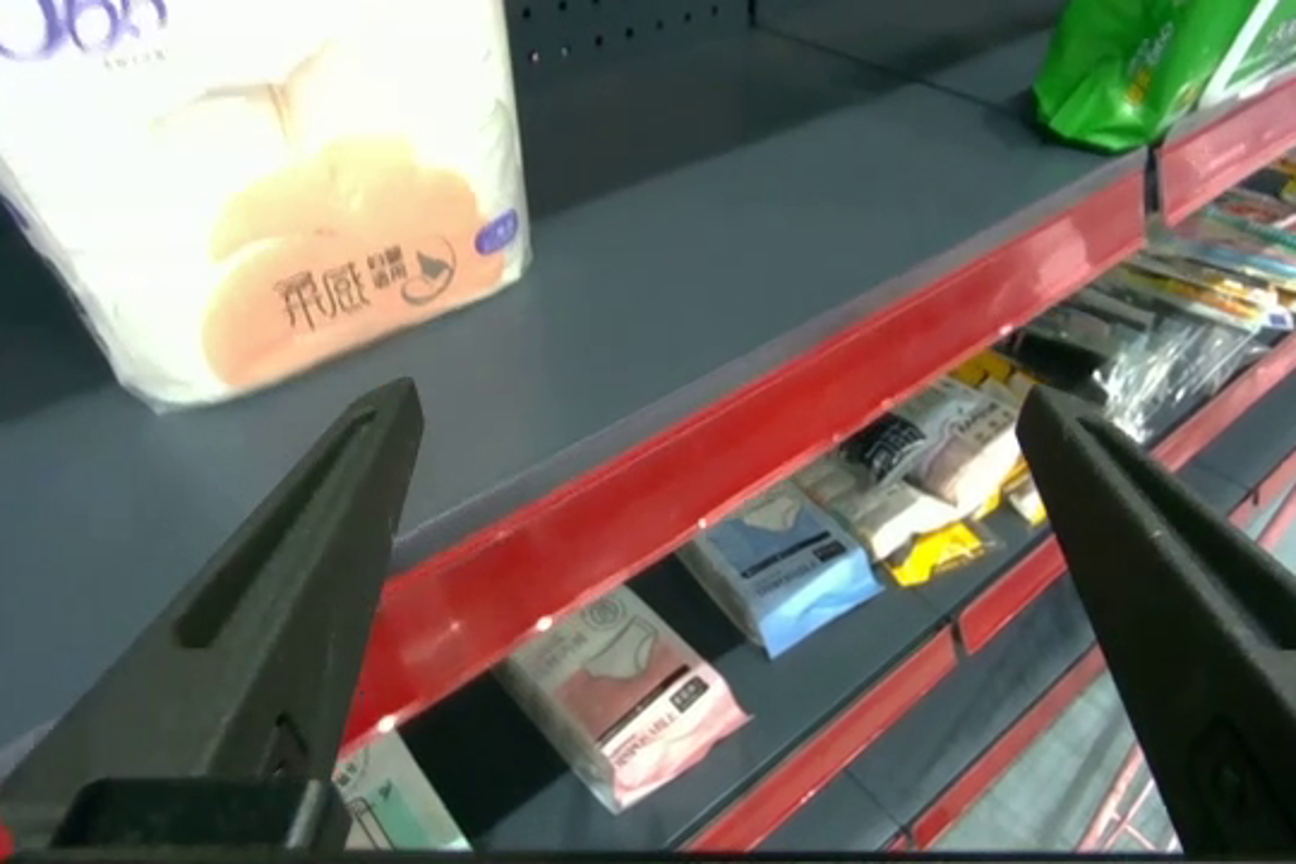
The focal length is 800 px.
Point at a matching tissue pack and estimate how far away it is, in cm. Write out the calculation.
Pixel: (776, 562)
Opposite edges: (722, 606), (841, 530)
Size in the image = √((841 - 722)² + (606 - 530)²) = 141 px
True size ≈ 12.5 cm
Depth = focal length · true size / size in the image = 800 · 12.5 / 141 = 70.9 cm
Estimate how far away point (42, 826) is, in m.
0.064
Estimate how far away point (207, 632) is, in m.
0.085
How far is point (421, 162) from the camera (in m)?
0.271
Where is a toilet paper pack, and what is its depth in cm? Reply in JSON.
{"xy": [243, 152], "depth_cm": 23.6}
